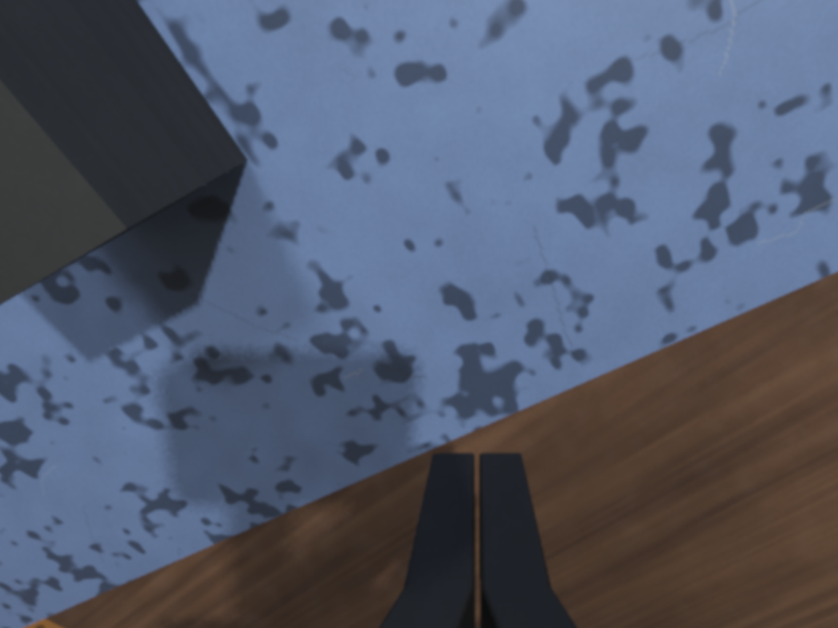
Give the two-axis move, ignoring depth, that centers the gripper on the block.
left: 4.9 cm, up: 5.8 cm
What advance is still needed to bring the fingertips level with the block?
roughly 0.6 cm
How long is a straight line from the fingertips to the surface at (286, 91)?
roughly 7.9 cm
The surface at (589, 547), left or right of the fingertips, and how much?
right: 3.2 cm
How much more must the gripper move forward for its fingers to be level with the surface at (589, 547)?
roughly 3.8 cm
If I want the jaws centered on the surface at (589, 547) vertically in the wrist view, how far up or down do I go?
down: 6.0 cm
